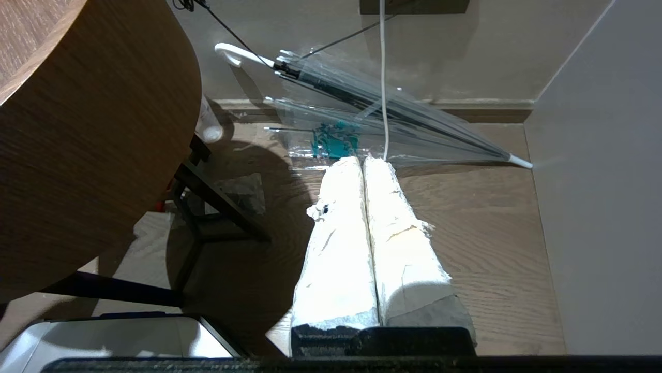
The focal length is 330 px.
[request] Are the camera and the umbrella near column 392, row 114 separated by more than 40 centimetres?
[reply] yes
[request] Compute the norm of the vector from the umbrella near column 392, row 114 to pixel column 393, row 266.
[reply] About 62.6 centimetres apart.
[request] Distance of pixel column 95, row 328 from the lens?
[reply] Close to 46.2 centimetres.
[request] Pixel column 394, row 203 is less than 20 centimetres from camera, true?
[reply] yes
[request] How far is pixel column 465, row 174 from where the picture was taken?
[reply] About 77.0 centimetres from the camera.
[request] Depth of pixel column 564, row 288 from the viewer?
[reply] About 63.2 centimetres from the camera.
